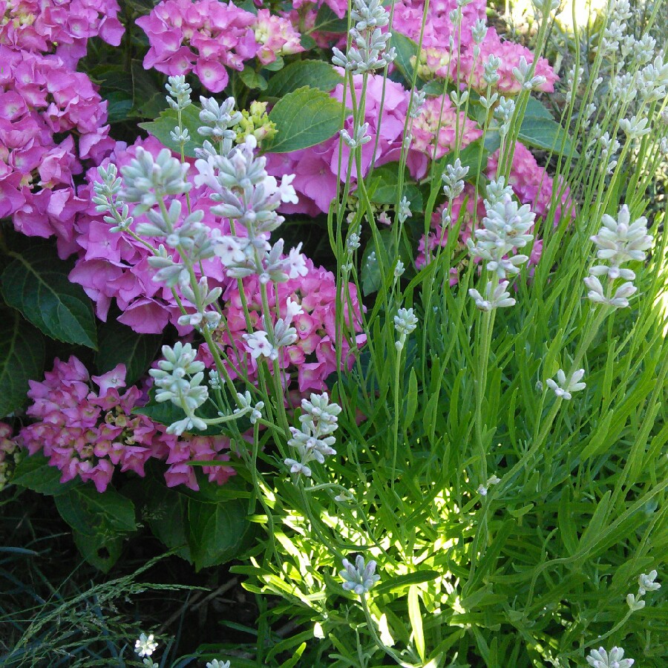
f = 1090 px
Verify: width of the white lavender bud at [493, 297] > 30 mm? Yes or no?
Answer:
no
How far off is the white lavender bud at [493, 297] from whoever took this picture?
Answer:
469 mm
